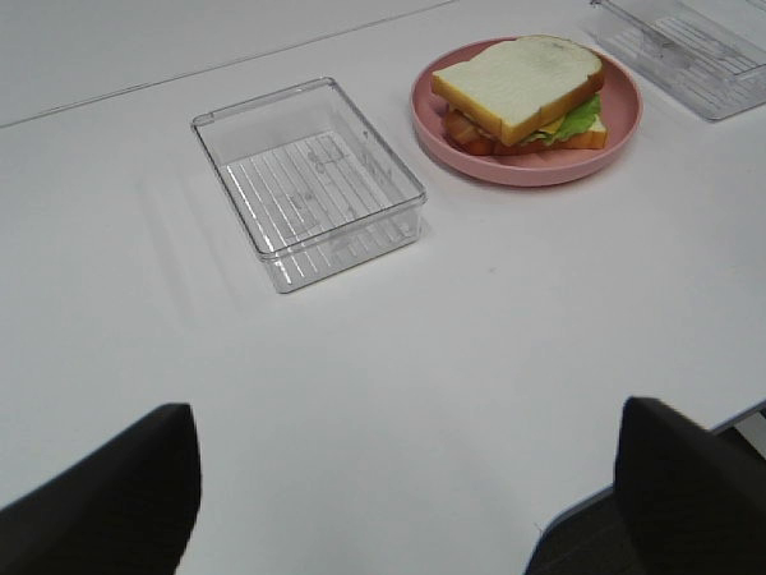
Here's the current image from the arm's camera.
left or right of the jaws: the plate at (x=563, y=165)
right
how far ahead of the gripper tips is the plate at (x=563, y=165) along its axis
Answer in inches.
16.2
